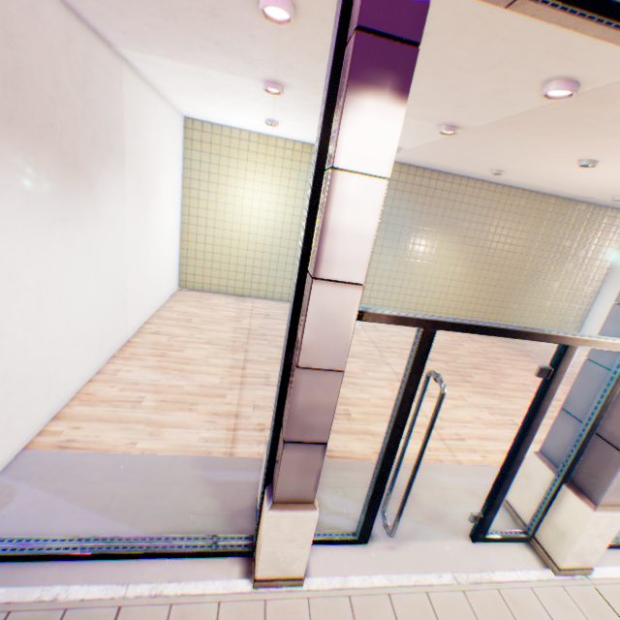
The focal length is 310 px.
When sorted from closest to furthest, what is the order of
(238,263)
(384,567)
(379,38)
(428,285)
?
1. (379,38)
2. (384,567)
3. (238,263)
4. (428,285)

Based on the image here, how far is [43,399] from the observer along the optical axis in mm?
3514

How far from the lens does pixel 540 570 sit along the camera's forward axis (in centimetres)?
300

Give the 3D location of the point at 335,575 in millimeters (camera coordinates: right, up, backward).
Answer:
(219, -2274, -2650)

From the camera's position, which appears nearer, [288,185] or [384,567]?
[384,567]

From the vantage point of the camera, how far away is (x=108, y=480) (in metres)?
3.12

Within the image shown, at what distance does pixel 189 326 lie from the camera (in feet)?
22.2

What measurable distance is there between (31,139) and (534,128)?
5.84 meters

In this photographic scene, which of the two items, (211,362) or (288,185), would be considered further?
(288,185)

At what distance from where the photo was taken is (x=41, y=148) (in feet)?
9.96

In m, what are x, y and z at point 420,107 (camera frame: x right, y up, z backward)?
(1.49, 2.72, -4.15)

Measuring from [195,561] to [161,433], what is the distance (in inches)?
63.8

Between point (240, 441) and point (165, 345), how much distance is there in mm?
2856

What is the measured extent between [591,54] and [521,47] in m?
0.52

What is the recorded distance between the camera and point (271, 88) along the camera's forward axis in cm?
428

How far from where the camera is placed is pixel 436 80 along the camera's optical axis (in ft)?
10.9

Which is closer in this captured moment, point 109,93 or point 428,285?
point 109,93

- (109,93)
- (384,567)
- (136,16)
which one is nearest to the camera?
(384,567)

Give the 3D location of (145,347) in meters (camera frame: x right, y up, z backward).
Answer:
(-3.00, -0.68, -5.66)

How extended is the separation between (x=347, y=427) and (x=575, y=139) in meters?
5.19

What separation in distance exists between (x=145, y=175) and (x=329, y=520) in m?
6.13

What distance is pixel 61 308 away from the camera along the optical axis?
365cm

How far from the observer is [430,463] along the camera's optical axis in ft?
13.5
